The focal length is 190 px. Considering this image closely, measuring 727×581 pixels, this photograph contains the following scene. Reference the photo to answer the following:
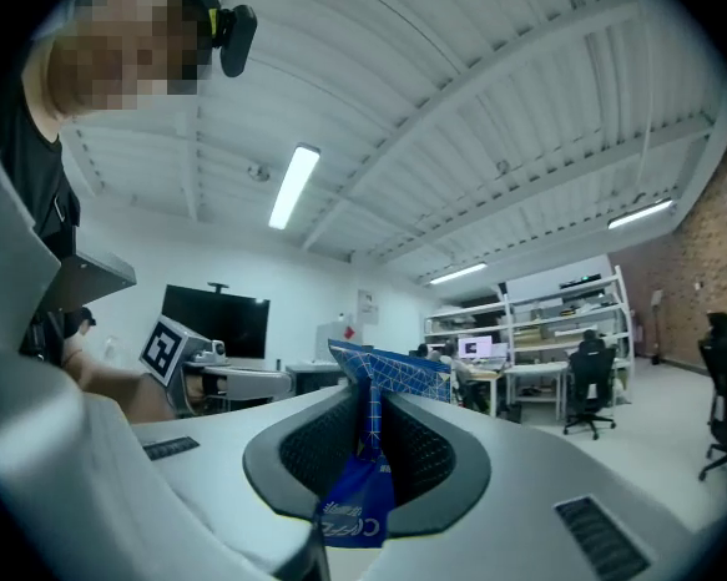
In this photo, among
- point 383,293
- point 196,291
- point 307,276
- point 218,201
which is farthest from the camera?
point 383,293

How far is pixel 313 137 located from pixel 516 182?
11.126 feet

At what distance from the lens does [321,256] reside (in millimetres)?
4617

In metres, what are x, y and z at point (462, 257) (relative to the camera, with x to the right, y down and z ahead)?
(3.003, -1.012, 5.256)

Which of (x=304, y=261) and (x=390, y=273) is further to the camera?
(x=390, y=273)

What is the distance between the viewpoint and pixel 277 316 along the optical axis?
356.0 cm

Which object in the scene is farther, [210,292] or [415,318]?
[415,318]

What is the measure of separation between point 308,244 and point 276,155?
216.2cm

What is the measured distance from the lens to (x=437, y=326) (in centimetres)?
602.5

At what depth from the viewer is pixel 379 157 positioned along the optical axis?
2139 mm

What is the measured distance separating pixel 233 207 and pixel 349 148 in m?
2.542

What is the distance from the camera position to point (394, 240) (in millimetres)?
4594

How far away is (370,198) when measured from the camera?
3.214 metres

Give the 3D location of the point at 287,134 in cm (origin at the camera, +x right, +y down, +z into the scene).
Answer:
(-99.2, -204.0, 191.3)

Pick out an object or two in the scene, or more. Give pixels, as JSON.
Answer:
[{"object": "blue packet", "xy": [369, 453]}]

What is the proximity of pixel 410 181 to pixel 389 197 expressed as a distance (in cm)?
50.8

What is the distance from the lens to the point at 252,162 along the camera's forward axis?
224.0 cm

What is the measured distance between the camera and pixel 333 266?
476.7 centimetres
